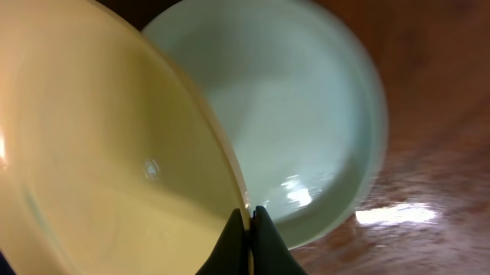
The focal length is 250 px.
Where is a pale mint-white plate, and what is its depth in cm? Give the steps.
Location: (272, 58)
Opposite edges: (227, 133), (363, 49)
Span in pixels = √((363 - 227)² + (133 - 49)²) = 160 px
True span ≈ 11.1 cm
Distance from the camera = focal length · true span / span in pixels = 250 · 11.1 / 160 = 17.3 cm
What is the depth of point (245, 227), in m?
0.081
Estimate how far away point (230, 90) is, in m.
0.186
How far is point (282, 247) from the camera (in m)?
0.064
